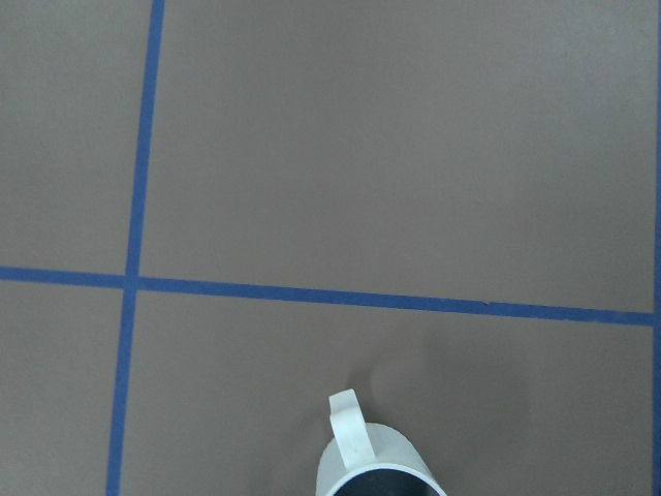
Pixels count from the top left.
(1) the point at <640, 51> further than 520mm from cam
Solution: no
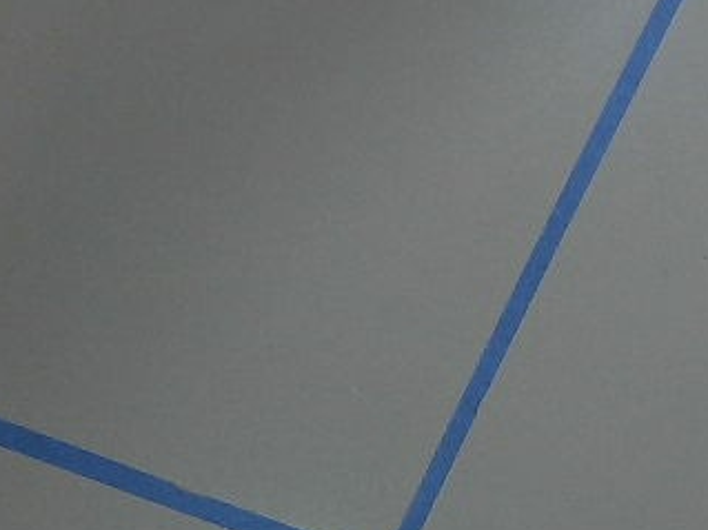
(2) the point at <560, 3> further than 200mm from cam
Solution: yes
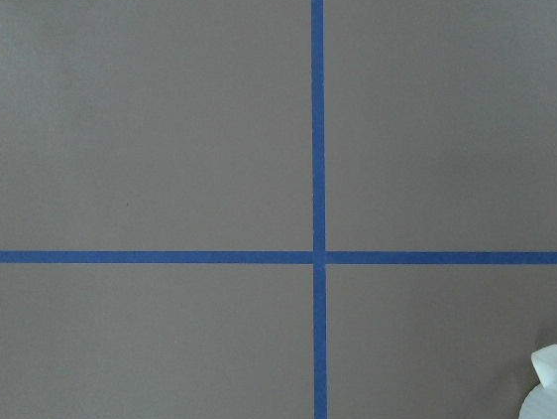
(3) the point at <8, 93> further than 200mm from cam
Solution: yes
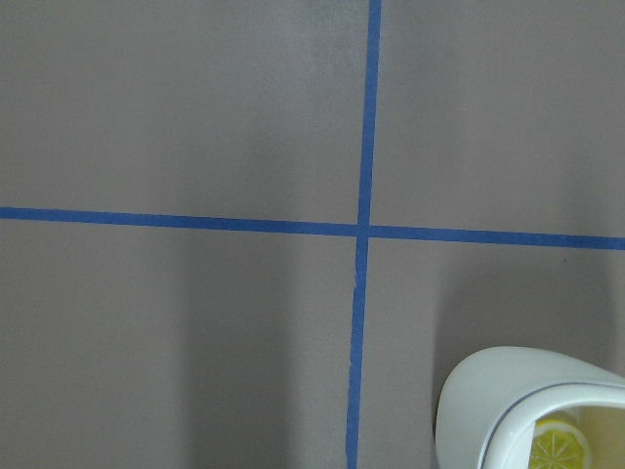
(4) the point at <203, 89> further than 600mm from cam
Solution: no
